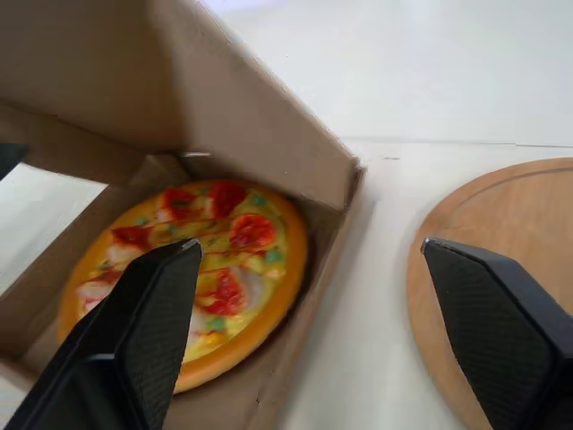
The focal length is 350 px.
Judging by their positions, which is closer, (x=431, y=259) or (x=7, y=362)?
(x=431, y=259)

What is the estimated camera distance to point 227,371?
0.193 metres

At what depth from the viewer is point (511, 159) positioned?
0.803ft

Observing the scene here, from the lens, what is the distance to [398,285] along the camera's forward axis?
204mm

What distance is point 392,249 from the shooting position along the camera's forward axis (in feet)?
0.725

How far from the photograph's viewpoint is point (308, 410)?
6.71 inches

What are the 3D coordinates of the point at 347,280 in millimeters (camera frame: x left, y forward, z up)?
(-37, 215, -41)

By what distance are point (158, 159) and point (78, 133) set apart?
2.51 inches

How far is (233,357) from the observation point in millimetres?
174

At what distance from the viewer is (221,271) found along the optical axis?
0.675 ft

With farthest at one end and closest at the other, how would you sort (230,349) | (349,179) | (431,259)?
(349,179), (230,349), (431,259)

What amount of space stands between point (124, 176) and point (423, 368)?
0.824ft

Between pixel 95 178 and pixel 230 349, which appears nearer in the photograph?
pixel 230 349

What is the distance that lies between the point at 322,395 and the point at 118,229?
18.3 centimetres

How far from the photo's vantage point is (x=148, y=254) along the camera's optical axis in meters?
0.081

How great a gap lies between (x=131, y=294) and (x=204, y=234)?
172 millimetres

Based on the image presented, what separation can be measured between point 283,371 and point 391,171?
165 millimetres

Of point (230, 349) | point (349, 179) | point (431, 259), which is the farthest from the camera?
point (349, 179)

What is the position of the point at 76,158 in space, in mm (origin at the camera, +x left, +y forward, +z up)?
(151, 246, 40)

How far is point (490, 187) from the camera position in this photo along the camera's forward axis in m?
0.221

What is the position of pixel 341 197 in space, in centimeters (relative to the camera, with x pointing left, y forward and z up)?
(-3.3, 21.6, 1.1)

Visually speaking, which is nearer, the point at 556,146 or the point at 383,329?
the point at 383,329

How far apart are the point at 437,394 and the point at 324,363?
5.6cm
